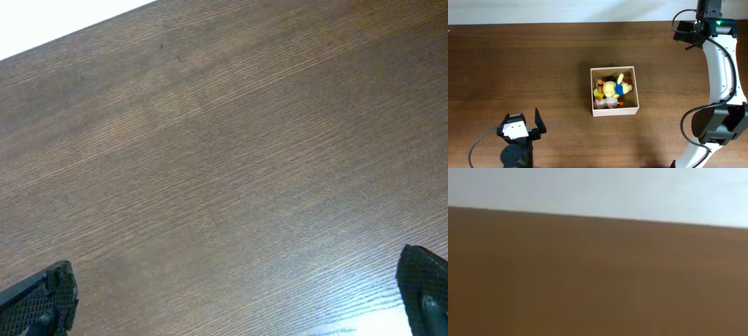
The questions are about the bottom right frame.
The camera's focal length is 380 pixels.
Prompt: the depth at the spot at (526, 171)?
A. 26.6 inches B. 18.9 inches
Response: A

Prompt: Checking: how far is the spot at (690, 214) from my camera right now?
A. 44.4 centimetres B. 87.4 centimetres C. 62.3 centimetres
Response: C

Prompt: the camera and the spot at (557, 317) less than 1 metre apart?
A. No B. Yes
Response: B

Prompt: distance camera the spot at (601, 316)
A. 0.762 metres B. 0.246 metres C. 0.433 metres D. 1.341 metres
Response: C

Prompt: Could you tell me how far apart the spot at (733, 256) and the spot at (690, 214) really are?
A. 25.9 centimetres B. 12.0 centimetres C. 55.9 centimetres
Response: B

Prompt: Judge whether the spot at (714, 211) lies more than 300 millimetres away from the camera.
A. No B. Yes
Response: B

